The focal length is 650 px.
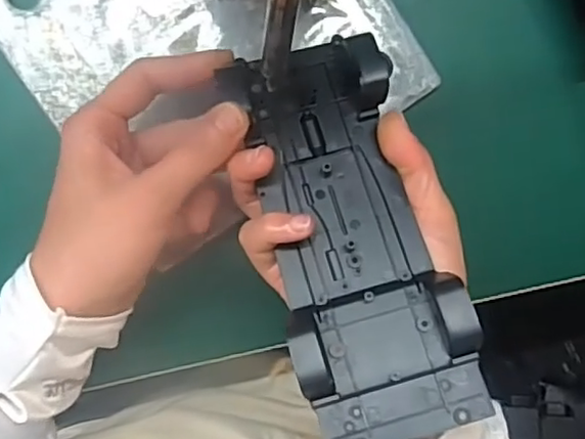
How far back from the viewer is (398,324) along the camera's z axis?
28.7 centimetres

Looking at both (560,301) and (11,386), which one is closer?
(11,386)

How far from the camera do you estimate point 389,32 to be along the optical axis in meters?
0.373

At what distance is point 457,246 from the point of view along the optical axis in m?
0.310

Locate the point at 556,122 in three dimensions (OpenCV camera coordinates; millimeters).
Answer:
(156, -57, 386)

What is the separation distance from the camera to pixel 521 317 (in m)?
0.832

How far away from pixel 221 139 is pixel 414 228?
99 mm

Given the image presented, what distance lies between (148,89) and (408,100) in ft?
0.495

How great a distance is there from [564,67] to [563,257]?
0.112 m

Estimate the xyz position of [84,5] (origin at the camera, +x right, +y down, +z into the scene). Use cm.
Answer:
(-11.4, -11.7, 35.8)

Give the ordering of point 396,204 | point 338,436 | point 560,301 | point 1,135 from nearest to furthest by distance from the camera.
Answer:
point 338,436 < point 396,204 < point 1,135 < point 560,301

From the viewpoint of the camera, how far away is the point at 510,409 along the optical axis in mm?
833

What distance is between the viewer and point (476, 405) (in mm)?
274

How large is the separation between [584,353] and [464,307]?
2.126 feet

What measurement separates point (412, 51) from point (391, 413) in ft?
0.673

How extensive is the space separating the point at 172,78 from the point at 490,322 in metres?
0.637

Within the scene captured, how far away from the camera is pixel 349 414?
276mm

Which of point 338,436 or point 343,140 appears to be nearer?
point 338,436

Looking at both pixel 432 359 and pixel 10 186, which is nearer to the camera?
pixel 432 359

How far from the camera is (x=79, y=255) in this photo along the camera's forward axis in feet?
0.937

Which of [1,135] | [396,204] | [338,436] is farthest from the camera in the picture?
[1,135]

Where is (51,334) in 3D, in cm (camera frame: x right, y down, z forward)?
(-10.4, 5.0, 28.1)

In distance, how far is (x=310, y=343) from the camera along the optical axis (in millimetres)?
273
